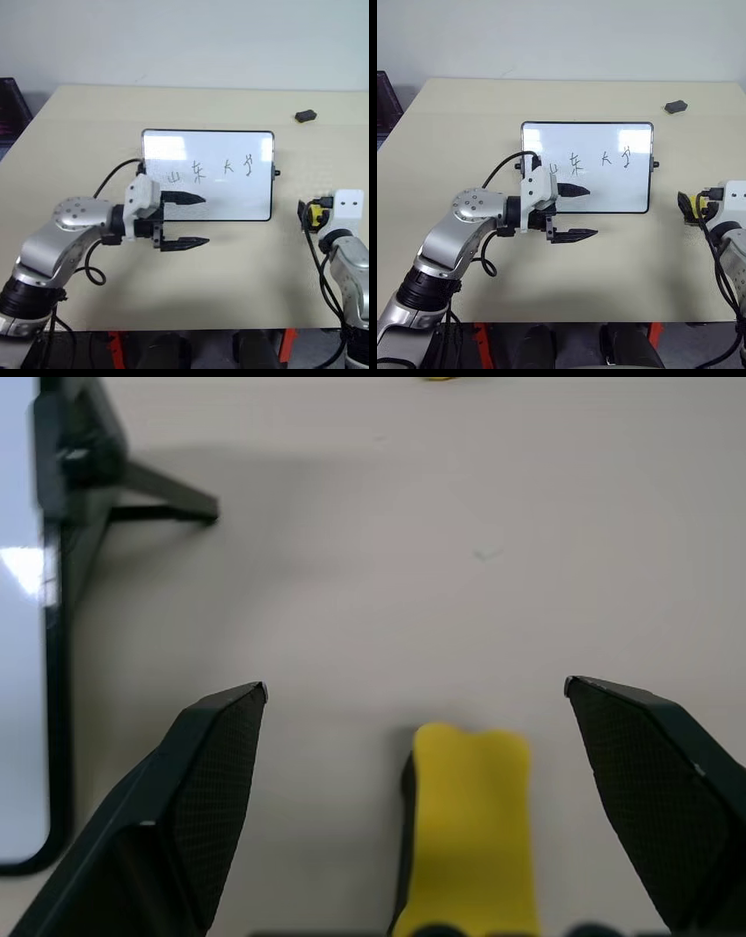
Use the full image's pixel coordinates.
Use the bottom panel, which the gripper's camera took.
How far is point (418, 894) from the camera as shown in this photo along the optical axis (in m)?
0.111

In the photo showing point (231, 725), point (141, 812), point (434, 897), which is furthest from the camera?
point (434, 897)

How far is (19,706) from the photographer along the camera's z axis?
0.377ft

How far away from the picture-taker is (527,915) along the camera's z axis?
111 mm

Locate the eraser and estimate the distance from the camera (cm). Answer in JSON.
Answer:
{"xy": [468, 826], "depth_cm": 12.0}

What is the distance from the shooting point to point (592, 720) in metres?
0.091

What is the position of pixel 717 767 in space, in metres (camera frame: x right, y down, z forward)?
(0.050, 0.016, 0.064)

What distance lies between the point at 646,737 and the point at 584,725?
2.2cm

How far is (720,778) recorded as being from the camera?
0.062 metres

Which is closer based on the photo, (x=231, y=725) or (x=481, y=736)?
(x=231, y=725)

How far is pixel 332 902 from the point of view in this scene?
0.120 meters

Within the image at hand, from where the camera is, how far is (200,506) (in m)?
0.174

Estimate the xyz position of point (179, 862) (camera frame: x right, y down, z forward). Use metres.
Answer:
(-0.025, 0.028, 0.062)

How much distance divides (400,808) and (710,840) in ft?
0.281

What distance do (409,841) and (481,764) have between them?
0.030 metres

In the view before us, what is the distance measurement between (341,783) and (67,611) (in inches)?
3.46

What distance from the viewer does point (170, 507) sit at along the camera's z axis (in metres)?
0.189

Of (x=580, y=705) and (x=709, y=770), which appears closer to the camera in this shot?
(x=709, y=770)
